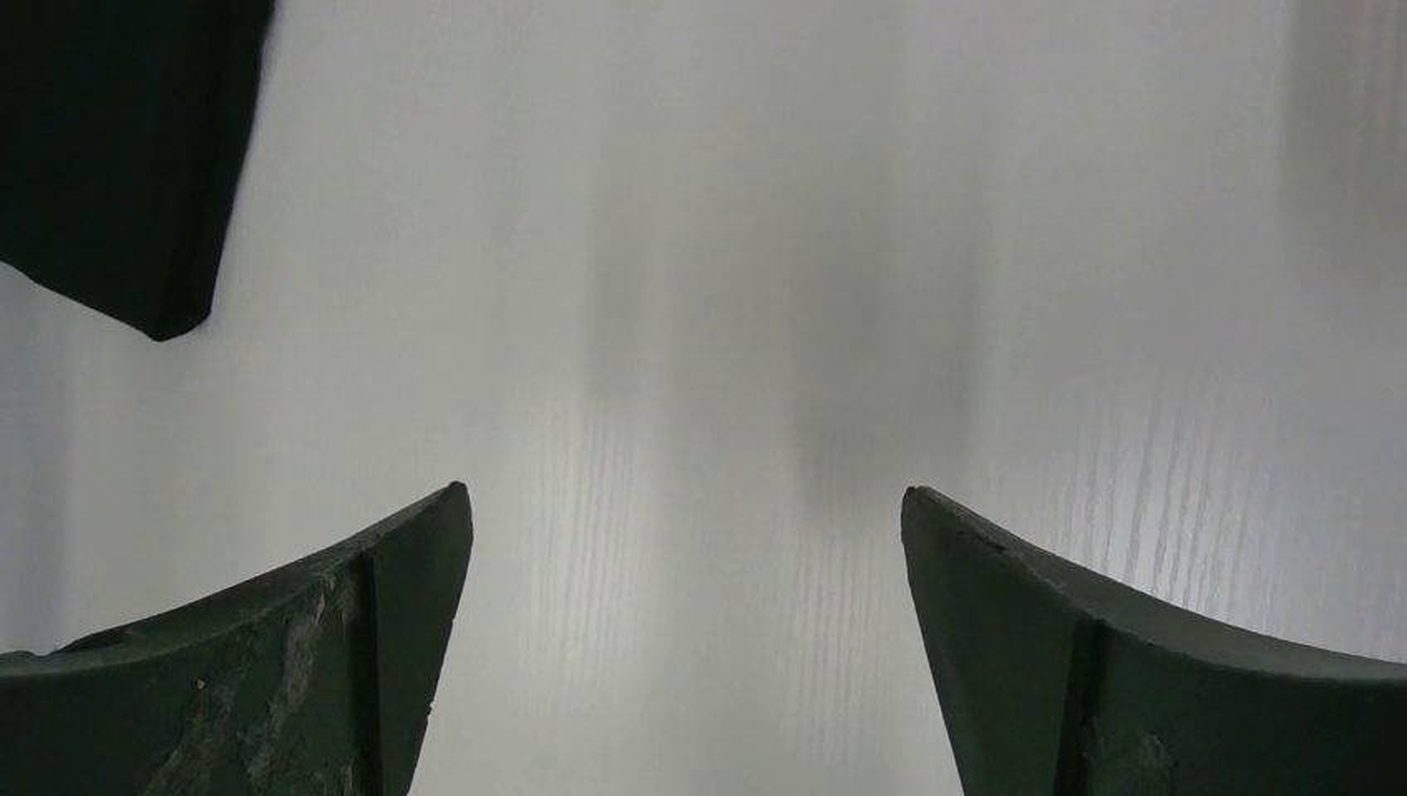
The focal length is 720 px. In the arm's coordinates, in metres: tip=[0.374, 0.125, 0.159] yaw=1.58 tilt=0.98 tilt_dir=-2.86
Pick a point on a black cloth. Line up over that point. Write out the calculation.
Black cloth: at (130, 73)
Where the gripper would land: (824, 475)
Error right in the picture ≈ -0.357 m
Error up in the picture ≈ 0.205 m
Picture right, in the arm's axes = (cos(yaw), sin(yaw)) = (cos(1.58), sin(1.58)) = (-0.009, 1.000)
Picture up, in the arm's axes = (-sin(yaw), cos(yaw)) = (-1.000, -0.009)
Move = error right * picture right + error up * picture up = -0.357 * (-0.009, 1.000) + 0.205 * (-1.000, -0.009) = (-0.202, -0.359) m
Target = tip + move = (0.374, 0.125) + (-0.202, -0.359) = (0.172, -0.234) m
Length of the move = sqrt((-0.202)^2 + (-0.359)^2) = 0.412 m
Already lined up (within 0.02 m)? 0.412 >= 0.02, so no
